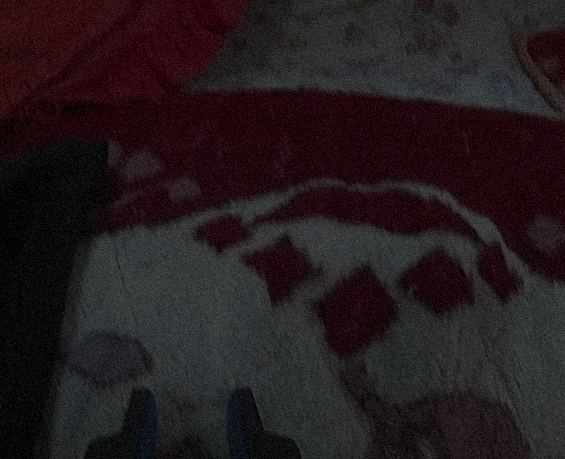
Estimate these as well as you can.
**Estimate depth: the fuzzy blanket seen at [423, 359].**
12.3 cm.

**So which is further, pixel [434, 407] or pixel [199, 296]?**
Farther: pixel [199, 296]

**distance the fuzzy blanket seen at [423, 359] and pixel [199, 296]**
7.7 cm

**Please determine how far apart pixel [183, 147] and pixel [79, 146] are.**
I'd say 5.3 cm.

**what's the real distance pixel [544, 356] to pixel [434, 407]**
About 4.8 cm.

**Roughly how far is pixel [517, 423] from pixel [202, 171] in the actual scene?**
Just about 16.1 cm.

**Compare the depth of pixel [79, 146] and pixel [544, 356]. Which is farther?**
Pixel [79, 146] is the farther one.

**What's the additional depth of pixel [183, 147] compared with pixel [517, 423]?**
It's 9.3 cm farther away.

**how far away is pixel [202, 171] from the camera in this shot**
Roughly 19.0 cm.

